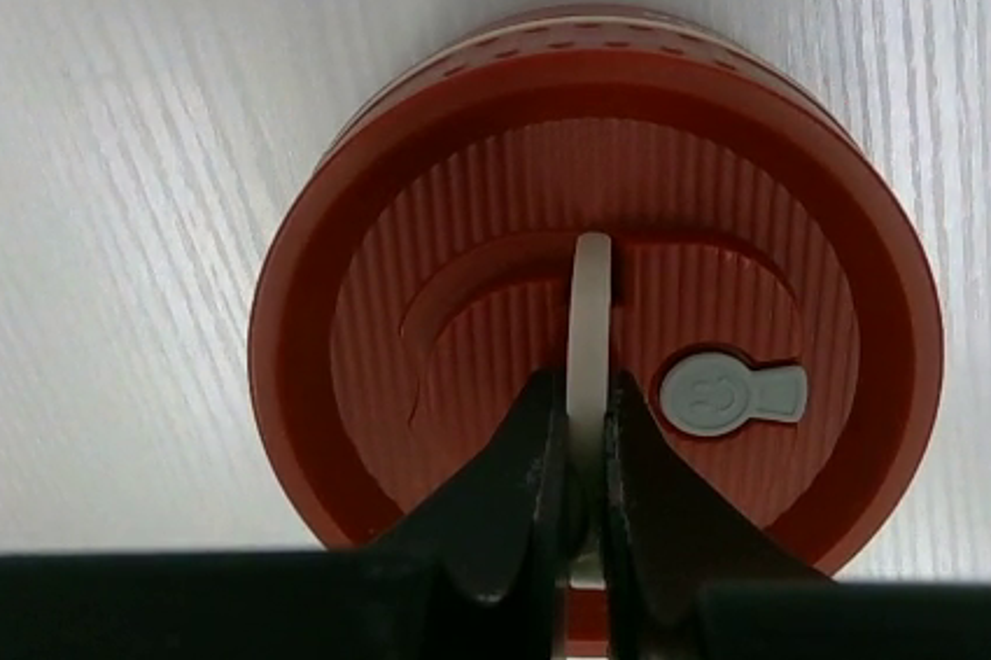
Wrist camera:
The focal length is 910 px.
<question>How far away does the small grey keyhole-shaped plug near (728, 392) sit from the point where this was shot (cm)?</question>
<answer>approximately 14.8 centimetres</answer>
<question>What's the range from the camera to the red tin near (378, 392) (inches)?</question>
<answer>approximately 6.1 inches</answer>
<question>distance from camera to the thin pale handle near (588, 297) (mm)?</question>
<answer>approximately 134 millimetres</answer>
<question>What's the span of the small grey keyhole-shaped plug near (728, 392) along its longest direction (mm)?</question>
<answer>approximately 24 millimetres</answer>
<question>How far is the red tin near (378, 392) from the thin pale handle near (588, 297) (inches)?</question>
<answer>approximately 1.7 inches</answer>
